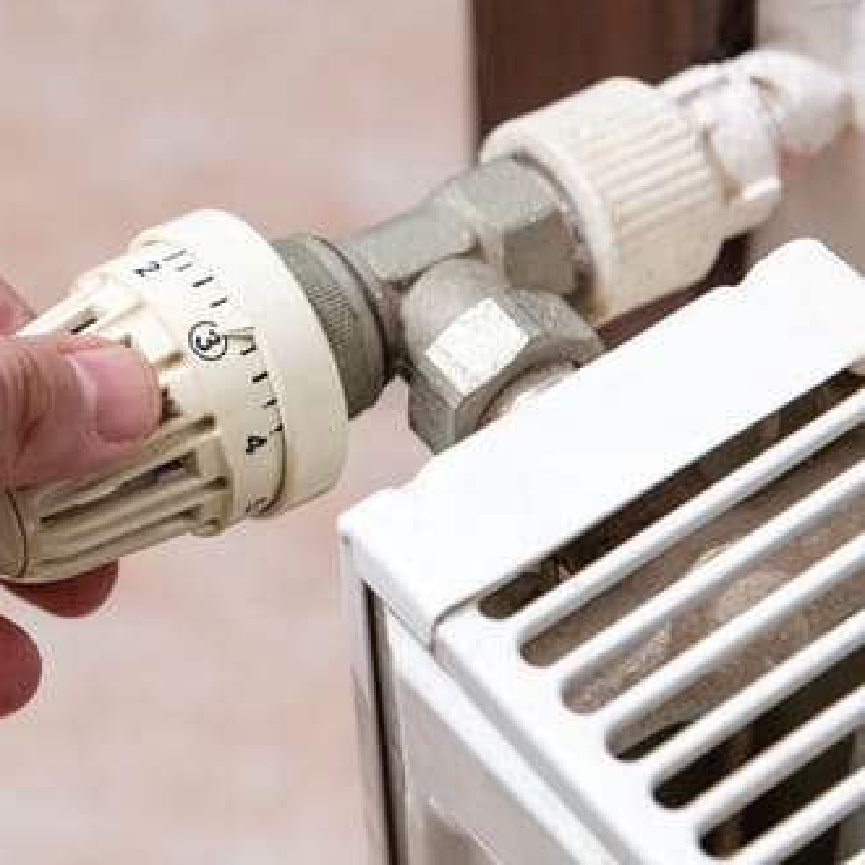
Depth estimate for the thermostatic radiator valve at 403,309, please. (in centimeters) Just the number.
51.0
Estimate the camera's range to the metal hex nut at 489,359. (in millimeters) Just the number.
496
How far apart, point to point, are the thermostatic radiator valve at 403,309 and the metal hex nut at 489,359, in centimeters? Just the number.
2.0
